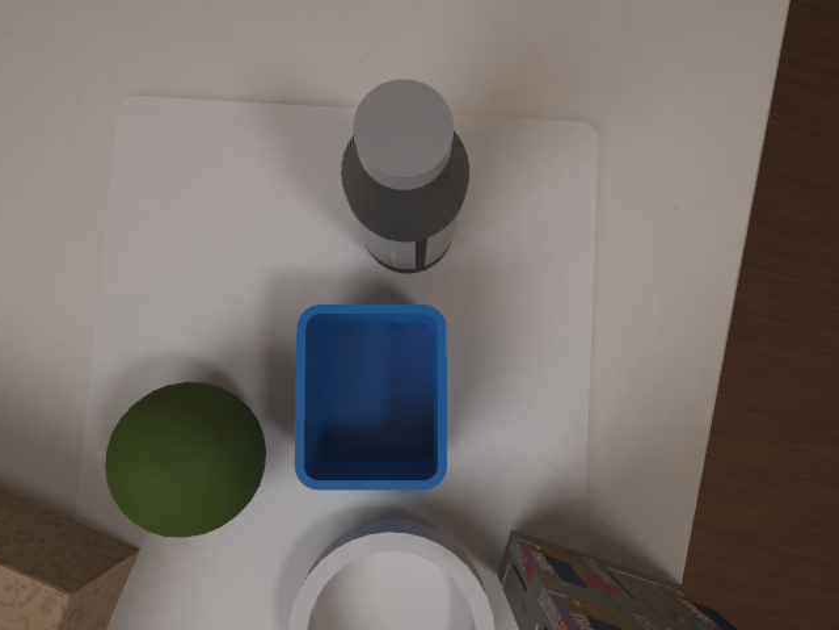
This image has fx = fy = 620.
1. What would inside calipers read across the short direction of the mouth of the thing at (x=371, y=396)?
54 millimeters
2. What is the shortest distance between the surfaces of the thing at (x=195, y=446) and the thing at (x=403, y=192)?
90 millimeters
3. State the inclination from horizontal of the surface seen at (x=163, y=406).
48°
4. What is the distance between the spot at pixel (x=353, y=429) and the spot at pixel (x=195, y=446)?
82 millimeters
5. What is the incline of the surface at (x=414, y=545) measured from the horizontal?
0°
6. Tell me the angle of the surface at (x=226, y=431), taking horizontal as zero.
52°
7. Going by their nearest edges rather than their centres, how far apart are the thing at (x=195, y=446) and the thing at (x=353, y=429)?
18 millimeters
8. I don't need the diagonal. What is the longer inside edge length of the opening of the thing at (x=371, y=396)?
67 millimeters
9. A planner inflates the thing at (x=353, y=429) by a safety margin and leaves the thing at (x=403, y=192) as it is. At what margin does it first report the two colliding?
21 millimeters
